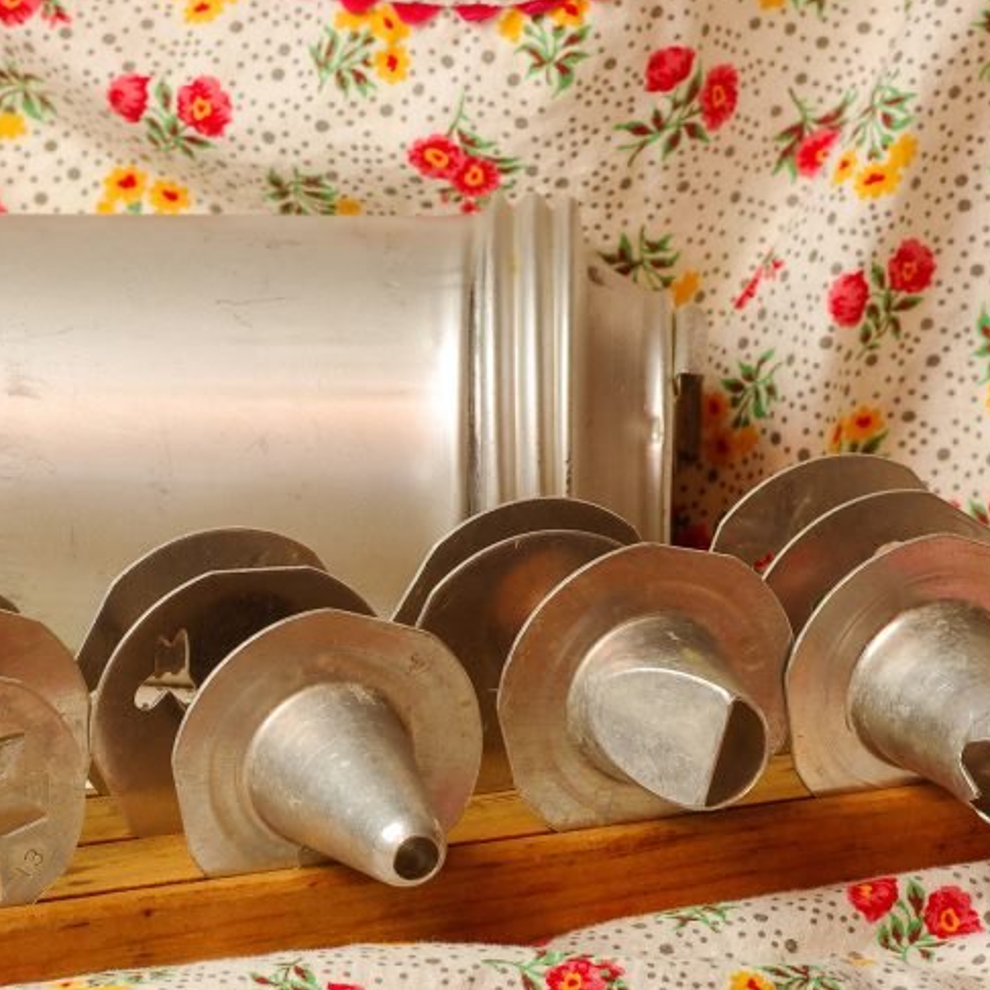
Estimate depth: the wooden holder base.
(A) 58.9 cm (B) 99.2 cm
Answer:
A
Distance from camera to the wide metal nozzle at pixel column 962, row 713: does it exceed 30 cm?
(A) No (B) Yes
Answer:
B
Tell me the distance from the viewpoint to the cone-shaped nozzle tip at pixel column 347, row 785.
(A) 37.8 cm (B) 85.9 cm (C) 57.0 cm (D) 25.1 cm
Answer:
C
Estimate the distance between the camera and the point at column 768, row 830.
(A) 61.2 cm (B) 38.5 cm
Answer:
A
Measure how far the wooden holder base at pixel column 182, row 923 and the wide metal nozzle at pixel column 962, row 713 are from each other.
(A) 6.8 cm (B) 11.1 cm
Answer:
B
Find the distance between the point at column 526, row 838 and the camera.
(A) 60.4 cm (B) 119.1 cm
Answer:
A
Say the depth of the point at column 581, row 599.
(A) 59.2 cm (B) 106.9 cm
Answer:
A
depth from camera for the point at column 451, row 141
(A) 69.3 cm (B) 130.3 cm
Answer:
A
